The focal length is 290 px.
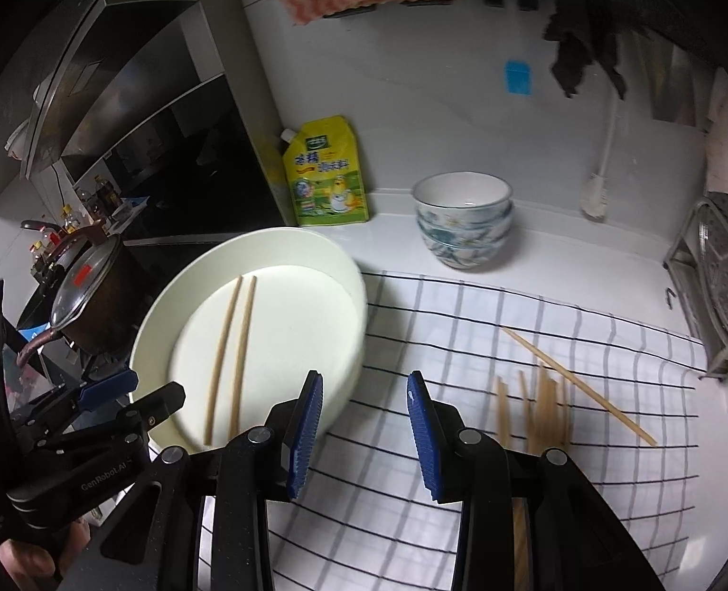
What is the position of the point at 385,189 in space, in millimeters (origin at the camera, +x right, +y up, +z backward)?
(35, 173, -451)

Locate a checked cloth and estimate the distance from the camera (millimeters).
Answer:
(458,332), 304 millimeters

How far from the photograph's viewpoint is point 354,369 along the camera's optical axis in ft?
0.784

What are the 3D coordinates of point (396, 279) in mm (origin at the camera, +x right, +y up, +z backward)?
(40, 19, -351)

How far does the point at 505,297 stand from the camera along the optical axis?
0.296m

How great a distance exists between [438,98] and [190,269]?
16.01 inches

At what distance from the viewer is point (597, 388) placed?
226mm

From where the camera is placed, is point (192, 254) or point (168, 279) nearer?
point (168, 279)

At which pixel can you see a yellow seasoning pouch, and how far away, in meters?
(327, 173), 0.433 meters

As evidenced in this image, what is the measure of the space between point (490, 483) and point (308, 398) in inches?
2.59

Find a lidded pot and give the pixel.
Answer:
(87,280)

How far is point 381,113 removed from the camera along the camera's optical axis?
1.168 ft

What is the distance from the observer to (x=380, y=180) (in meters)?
0.443

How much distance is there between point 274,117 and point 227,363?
37.1 centimetres

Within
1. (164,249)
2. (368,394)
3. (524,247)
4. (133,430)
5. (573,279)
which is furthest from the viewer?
(164,249)

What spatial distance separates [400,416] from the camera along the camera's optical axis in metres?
0.260

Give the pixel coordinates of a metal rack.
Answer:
(714, 284)

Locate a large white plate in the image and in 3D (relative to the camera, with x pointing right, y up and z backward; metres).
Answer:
(324, 256), at (-0.047, 0.047, -0.342)

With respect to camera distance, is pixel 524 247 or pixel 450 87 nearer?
pixel 450 87

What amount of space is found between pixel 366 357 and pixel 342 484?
13.5 cm

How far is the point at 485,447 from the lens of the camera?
0.068 m

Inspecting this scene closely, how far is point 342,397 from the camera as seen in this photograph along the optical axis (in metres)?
0.239
